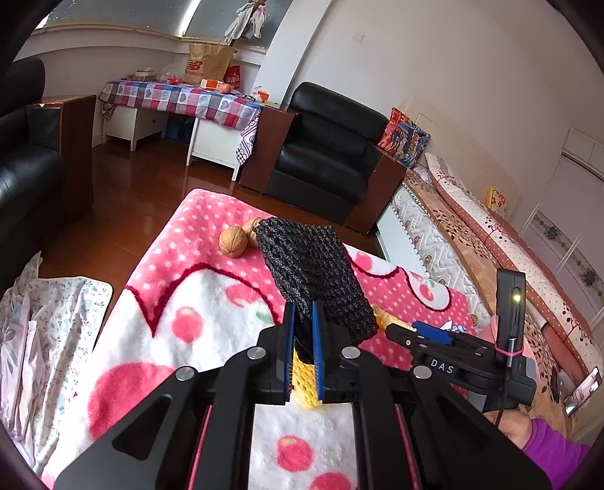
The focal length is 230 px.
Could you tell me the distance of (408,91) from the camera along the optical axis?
1.460m

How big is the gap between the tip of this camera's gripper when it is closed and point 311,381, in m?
0.086

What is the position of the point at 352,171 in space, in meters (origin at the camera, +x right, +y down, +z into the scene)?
(0.294, -0.462, 1.325)

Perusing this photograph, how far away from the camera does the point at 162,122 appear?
1454mm

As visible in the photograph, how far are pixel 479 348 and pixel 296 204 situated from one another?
1.331m

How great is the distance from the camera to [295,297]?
12.8 centimetres

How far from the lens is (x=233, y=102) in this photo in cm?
109.4

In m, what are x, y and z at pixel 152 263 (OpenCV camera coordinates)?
(-0.146, 0.015, 0.192)

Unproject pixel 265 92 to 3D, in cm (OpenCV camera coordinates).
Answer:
(-25.9, -106.3, 131.5)

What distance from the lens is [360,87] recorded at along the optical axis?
59.52 inches

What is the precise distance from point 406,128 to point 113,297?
2.012 metres

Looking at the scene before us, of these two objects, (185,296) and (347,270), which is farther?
(185,296)

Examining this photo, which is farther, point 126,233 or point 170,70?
point 170,70

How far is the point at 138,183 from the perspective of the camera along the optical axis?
105.9 centimetres

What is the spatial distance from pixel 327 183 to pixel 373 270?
105.7 cm

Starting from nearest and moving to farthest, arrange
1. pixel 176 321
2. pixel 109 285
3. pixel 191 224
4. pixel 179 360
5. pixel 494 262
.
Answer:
pixel 179 360, pixel 176 321, pixel 191 224, pixel 109 285, pixel 494 262

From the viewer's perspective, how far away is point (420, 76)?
4.488 ft

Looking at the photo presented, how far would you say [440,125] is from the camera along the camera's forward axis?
153.5cm

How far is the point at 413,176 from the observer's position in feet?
4.693

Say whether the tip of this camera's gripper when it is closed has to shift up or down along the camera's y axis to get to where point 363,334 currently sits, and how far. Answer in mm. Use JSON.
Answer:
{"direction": "down", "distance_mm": 23}

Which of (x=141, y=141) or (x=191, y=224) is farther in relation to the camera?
(x=141, y=141)

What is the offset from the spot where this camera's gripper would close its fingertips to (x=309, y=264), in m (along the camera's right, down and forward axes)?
(0.004, -0.025, 0.015)

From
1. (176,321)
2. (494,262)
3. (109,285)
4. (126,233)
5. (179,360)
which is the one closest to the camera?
(179,360)

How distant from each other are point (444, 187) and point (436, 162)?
12.74 inches

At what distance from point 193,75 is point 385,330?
1858 millimetres

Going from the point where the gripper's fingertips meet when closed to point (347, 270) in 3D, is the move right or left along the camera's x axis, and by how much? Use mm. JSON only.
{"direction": "right", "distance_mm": 33}

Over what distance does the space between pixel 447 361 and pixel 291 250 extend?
0.501 feet
